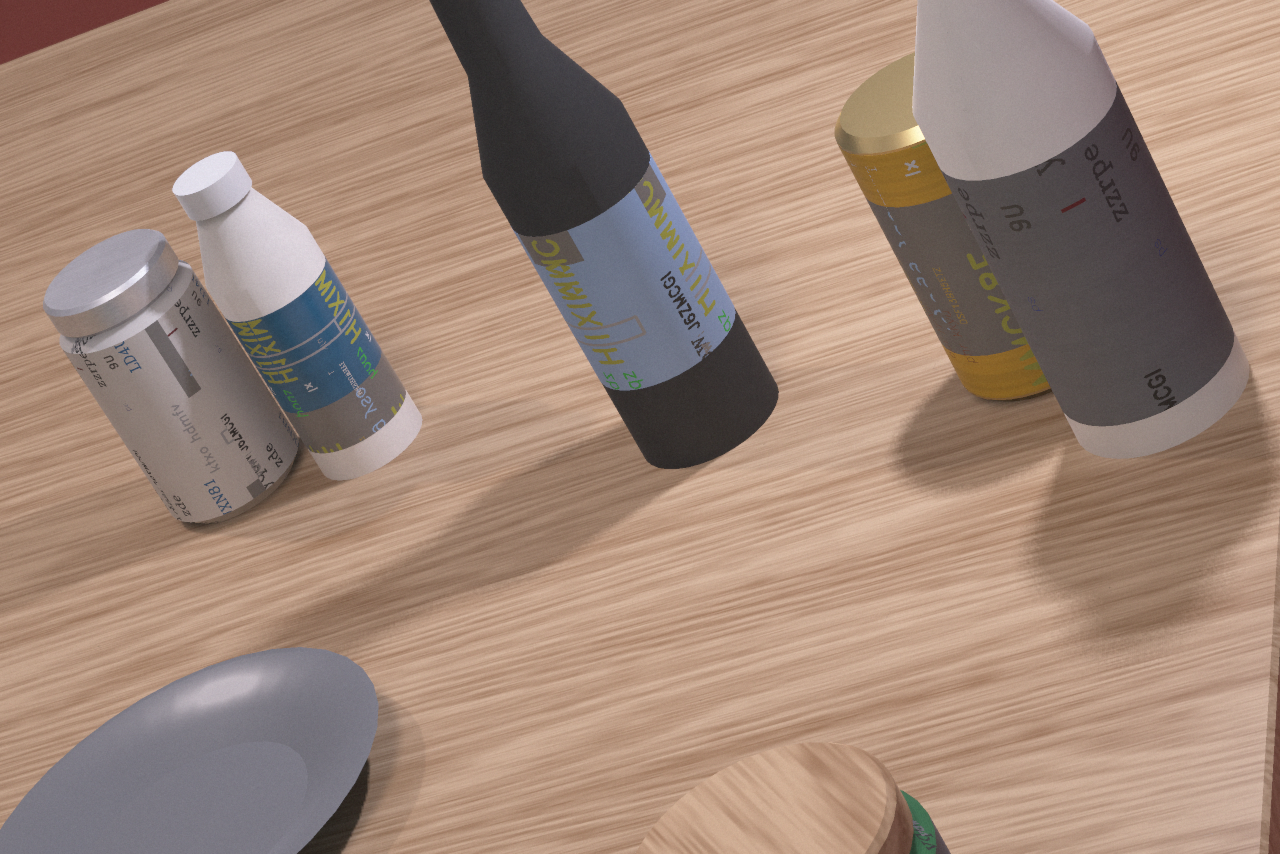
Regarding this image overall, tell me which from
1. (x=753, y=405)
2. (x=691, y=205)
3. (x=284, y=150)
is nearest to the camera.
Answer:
(x=753, y=405)

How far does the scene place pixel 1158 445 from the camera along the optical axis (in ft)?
4.376

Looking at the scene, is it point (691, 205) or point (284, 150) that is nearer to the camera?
point (691, 205)

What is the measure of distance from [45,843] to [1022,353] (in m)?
0.417

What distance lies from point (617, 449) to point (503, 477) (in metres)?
0.054

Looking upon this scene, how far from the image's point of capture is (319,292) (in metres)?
1.567

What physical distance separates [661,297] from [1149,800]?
0.344 metres

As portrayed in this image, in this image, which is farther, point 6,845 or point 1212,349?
point 6,845

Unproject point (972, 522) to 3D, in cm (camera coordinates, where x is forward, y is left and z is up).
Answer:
(135.4, -11.9, -3.4)

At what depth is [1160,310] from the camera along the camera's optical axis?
1.310 meters

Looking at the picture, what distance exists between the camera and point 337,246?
1802 millimetres

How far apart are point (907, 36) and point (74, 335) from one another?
0.399m

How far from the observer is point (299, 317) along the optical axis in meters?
1.563

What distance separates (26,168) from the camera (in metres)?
2.077

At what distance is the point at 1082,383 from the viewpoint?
1327mm

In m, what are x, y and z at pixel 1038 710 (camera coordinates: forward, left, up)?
(1.245, -0.131, -0.093)

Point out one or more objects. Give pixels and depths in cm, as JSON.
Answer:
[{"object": "bottle", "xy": [297, 322], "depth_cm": 156.4}]

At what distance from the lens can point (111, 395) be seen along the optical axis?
5.224ft
